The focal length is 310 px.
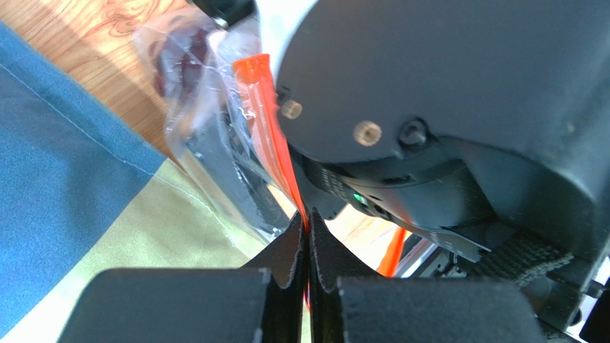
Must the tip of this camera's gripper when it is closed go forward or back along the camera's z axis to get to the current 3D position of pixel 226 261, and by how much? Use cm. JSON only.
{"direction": "forward", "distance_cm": 5.4}

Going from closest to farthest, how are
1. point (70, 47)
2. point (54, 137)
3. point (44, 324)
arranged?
point (44, 324)
point (54, 137)
point (70, 47)

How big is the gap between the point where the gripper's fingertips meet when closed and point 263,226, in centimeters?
4.6

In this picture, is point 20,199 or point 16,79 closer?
point 20,199

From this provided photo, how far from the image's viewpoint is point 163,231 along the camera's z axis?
6.86 inches

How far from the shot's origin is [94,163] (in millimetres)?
170

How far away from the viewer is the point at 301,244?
0.099 meters

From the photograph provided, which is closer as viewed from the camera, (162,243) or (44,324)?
(44,324)

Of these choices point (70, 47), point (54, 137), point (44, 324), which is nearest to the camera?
point (44, 324)

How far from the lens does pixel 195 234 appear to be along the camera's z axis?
0.195 meters

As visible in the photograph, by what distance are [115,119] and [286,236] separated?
153 millimetres

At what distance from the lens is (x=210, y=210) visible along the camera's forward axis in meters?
0.224

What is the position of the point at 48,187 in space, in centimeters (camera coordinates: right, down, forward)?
(-12.0, 0.6, 14.0)

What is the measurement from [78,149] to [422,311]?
193mm

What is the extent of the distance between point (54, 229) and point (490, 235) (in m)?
0.173

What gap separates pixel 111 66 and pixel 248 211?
169 millimetres

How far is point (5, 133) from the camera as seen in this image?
13.4 centimetres

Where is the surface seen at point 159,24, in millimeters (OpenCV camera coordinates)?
(-117, -116, 237)

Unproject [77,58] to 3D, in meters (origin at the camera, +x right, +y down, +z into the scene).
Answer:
(-0.173, -0.086, 0.227)

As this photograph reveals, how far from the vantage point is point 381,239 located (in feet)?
1.260

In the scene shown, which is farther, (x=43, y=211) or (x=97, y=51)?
(x=97, y=51)

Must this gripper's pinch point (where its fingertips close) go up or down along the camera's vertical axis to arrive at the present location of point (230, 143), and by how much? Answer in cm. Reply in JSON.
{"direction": "up", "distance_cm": 3.4}

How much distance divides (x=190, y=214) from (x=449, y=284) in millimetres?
194

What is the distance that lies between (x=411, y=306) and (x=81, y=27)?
289mm

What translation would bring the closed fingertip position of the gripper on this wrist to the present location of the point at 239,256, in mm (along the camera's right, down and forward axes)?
(-50, 41, 73)

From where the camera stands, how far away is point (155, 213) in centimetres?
17.9

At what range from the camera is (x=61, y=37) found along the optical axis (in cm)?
22.0
